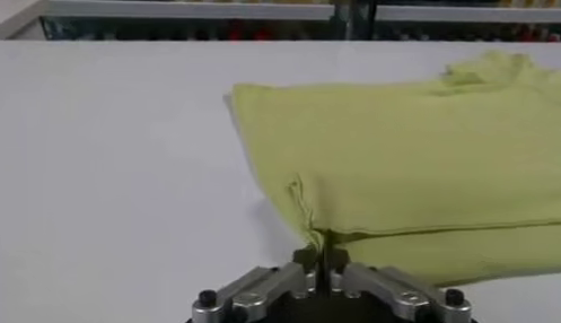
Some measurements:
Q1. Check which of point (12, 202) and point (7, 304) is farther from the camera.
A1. point (12, 202)

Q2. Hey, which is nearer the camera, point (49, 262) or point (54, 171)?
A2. point (49, 262)

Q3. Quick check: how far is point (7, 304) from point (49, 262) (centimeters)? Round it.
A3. approximately 3 cm

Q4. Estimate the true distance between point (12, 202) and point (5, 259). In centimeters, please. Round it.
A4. approximately 5 cm

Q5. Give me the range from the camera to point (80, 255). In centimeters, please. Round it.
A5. approximately 22 cm

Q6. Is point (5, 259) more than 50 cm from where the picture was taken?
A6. no

